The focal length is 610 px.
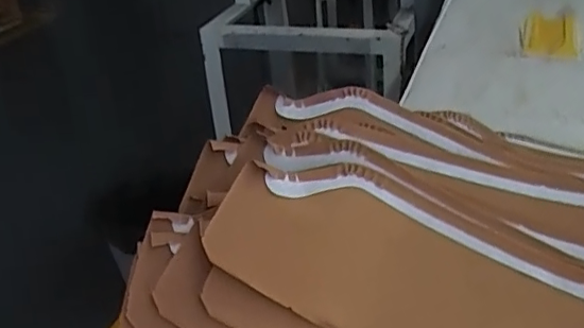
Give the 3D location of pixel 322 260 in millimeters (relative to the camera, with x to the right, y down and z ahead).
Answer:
(18, 58, 362)

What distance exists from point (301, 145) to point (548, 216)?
6.38 inches

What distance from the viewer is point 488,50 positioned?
0.77 m

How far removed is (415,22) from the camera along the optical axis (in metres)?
1.40

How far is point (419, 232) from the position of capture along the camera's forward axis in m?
0.36

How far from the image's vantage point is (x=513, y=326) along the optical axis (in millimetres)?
330

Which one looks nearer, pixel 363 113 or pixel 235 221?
pixel 235 221

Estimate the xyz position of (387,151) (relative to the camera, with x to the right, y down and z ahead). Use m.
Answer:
(0.063, -0.008, 0.399)

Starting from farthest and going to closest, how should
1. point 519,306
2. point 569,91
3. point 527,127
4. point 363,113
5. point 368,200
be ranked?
point 569,91
point 527,127
point 363,113
point 368,200
point 519,306

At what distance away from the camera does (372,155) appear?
1.302 feet

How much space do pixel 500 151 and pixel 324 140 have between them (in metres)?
0.14

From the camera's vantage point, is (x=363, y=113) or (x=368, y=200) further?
(x=363, y=113)

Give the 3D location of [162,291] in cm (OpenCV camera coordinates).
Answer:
(-7.9, 7.8, 37.7)

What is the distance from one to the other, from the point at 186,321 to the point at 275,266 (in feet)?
0.22

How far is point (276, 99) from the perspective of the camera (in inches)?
17.32

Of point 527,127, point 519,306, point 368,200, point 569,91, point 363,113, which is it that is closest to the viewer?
point 519,306

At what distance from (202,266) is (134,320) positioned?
0.06 metres

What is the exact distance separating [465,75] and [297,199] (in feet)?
1.33

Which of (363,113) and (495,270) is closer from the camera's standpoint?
(495,270)

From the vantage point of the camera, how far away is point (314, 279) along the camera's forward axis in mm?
359

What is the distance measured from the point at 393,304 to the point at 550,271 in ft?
0.30

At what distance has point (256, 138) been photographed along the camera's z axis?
1.358 ft

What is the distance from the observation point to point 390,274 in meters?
0.36
